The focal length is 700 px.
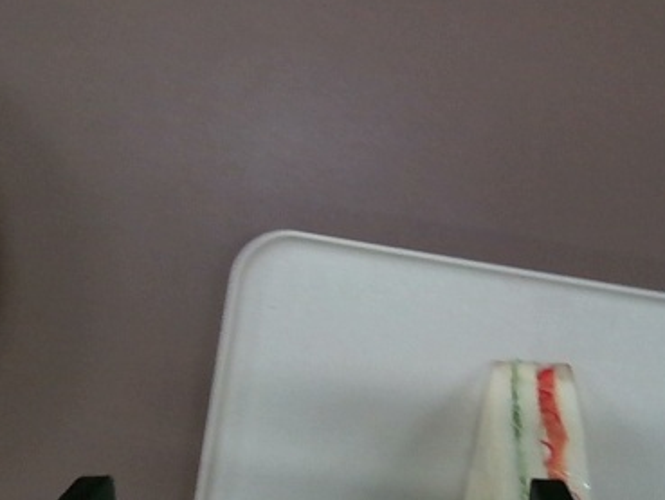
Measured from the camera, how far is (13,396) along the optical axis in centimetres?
43.4

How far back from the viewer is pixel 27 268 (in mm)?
434

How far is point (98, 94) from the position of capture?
0.43 metres

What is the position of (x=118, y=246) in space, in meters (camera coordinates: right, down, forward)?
(-0.129, -0.002, 0.431)

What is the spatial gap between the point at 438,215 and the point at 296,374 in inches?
5.04

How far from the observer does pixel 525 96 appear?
41.5cm

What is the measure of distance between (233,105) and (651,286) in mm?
275

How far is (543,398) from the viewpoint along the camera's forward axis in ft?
1.33

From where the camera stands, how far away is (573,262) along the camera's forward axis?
412mm

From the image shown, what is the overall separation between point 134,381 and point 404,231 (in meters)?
0.19

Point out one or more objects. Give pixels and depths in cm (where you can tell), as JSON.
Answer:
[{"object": "sandwich", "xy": [523, 473]}, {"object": "cream tray", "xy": [341, 419], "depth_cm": 42.0}]

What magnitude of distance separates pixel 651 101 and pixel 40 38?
370mm

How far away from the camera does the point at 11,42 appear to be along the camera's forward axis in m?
0.44

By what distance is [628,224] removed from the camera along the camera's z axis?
41.0cm

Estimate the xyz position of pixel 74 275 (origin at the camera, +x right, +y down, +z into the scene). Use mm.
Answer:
(-155, 15, 432)
